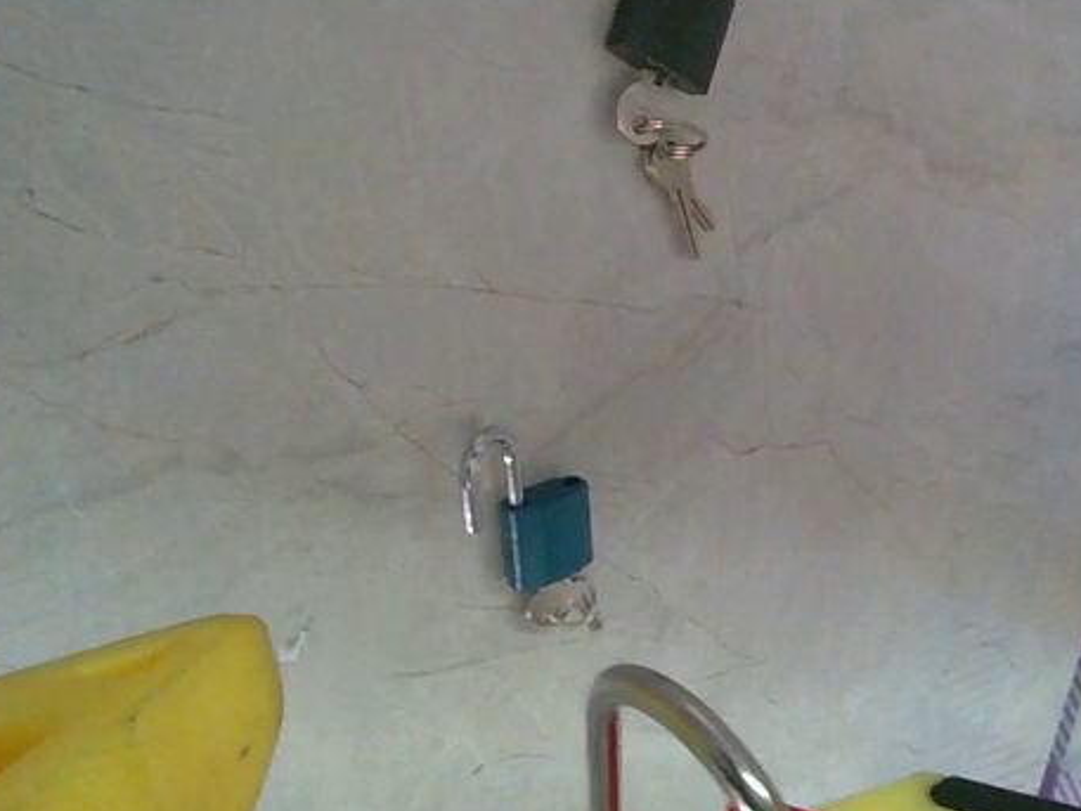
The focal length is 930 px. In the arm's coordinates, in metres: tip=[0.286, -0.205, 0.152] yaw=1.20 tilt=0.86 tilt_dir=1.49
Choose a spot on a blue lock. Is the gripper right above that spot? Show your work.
Blue lock: pixel (545, 530)
Going straight down, the gripper lands at: (166, 392)
Offset right in the picture ≈ 0.082 m
Offset up in the picture ≈ -0.056 m
Picture right, in the arm's axes = (cos(yaw), sin(yaw)) = (cos(1.20), sin(1.20)) = (0.362, 0.932)
Picture up, in the arm's axes = (-sin(yaw), cos(yaw)) = (-0.932, 0.362)
Move = offset right · picture right + offset up · picture up = 0.082 · (0.362, 0.932) + (-0.056) · (-0.932, 0.362) = (0.082, 0.056) m
Target = tip + move = (0.286, -0.205) + (0.082, 0.056) = (0.368, -0.149) m
Distance to move = √(0.082² + 0.056²) = 0.099 m
Lined up (within 0.02 m)? 0.099 ≥ 0.02, so no
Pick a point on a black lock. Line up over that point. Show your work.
Black lock: pixel (668, 8)
Going straight down, the gripper lands at: (166, 392)
Offset right in the picture ≈ 0.125 m
Offset up in the picture ≈ 0.076 m
Picture right, in the arm's axes = (cos(yaw), sin(yaw)) = (cos(1.20), sin(1.20)) = (0.362, 0.932)
Picture up, in the arm's axes = (-sin(yaw), cos(yaw)) = (-0.932, 0.362)
Move = offset right · picture right + offset up · picture up = 0.125 · (0.362, 0.932) + 0.076 · (-0.932, 0.362) = (-0.026, 0.144) m
Target = tip + move = (0.286, -0.205) + (-0.026, 0.144) = (0.260, -0.061) m
Distance to move = √((-0.026)² + 0.144²) = 0.146 m
Lined up before moving (within 0.02 m)? 0.146 ≥ 0.02, so no
